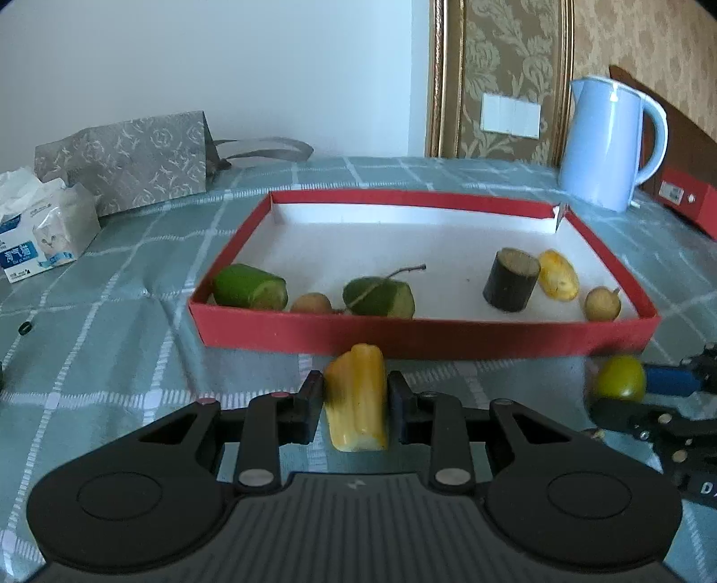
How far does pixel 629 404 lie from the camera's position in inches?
4.84

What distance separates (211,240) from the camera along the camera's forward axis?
0.311 metres

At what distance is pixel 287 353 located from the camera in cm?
19.4

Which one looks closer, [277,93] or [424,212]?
[424,212]

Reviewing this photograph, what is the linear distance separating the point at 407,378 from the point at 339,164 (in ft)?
1.448

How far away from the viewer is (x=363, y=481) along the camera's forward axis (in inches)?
2.32

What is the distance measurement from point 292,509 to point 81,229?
421 millimetres

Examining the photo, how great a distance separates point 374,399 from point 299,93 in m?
0.698

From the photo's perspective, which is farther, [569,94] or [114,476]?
[569,94]

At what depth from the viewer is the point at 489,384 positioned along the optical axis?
0.175m

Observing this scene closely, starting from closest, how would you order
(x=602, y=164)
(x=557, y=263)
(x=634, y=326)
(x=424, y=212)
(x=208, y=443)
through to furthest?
1. (x=208, y=443)
2. (x=634, y=326)
3. (x=557, y=263)
4. (x=424, y=212)
5. (x=602, y=164)

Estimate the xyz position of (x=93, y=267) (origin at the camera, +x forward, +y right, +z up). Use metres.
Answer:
(0.275, -0.277, 0.034)

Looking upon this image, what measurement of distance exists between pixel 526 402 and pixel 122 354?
0.253m

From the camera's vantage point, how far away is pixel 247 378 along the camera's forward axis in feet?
0.583

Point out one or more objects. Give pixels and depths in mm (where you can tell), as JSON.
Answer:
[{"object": "blue kettle", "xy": [604, 143], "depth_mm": 407}, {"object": "tissue pack", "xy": [40, 233]}, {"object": "green checked cloth", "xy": [112, 337], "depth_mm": 196}, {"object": "red tray", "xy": [421, 334], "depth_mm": 176}, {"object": "dark cylinder", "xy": [511, 280], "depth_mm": 209}, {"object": "grey patterned bag", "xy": [125, 162], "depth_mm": 357}]

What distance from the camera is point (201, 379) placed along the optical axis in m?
0.174

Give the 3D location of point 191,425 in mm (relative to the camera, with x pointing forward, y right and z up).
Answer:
(83, -47, -36)

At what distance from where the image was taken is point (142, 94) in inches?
20.69
